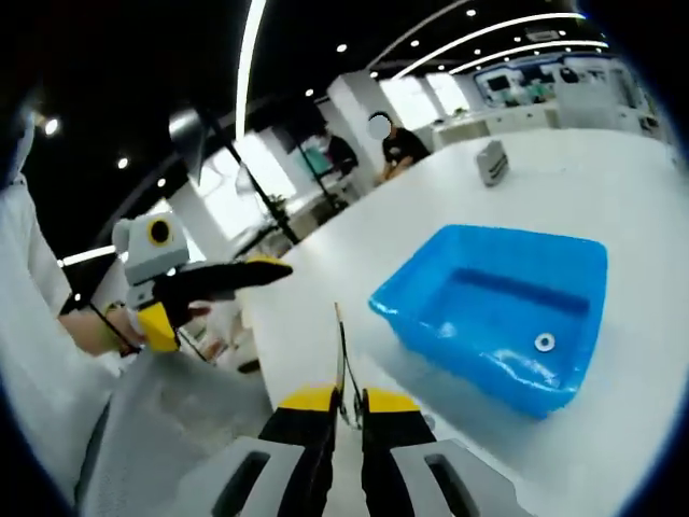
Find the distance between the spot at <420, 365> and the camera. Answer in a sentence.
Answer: The spot at <420, 365> has a depth from the camera of 0.17 m.
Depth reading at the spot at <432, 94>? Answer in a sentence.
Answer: In camera coordinates, the spot at <432, 94> has a depth of 4.04 m.
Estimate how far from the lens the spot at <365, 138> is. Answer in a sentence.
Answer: The range from the camera to the spot at <365, 138> is 3.60 m.
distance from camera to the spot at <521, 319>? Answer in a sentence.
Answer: The distance between the lens and the spot at <521, 319> is 0.14 m.
